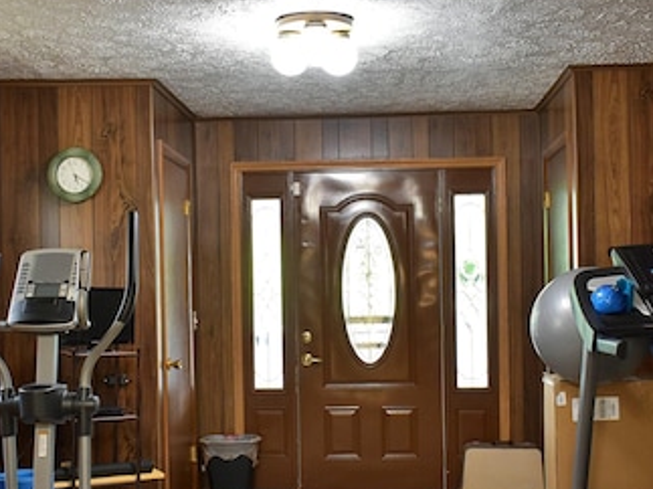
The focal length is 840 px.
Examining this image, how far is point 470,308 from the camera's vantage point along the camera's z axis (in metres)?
5.52

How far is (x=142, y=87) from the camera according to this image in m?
4.49

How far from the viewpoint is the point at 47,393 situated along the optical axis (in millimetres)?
2566

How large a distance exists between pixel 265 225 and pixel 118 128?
55.8 inches

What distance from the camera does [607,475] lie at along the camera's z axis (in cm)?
373

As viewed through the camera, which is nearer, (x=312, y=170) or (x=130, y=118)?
(x=130, y=118)

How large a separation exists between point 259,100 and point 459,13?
1.84m

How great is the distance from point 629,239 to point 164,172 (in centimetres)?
252

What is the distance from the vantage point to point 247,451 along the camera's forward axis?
17.4ft

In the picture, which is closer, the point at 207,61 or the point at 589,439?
the point at 589,439

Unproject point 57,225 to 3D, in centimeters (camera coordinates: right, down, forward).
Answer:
(-143, -10, 448)

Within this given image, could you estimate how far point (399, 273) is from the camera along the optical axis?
5529 millimetres

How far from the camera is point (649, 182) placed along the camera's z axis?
4.42 metres

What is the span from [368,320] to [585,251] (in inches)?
64.3

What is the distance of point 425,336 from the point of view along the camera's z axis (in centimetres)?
549

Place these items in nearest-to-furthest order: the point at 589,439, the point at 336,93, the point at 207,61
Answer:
1. the point at 589,439
2. the point at 207,61
3. the point at 336,93

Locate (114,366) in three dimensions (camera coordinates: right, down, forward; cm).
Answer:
(-112, 65, 441)

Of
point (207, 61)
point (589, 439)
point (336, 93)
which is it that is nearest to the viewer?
point (589, 439)

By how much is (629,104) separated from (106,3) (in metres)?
2.68

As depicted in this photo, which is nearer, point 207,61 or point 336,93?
point 207,61

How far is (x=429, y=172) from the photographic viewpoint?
555 cm

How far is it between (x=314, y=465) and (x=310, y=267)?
1306mm

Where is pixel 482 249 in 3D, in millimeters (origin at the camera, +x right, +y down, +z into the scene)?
(1016, 38, 5542)
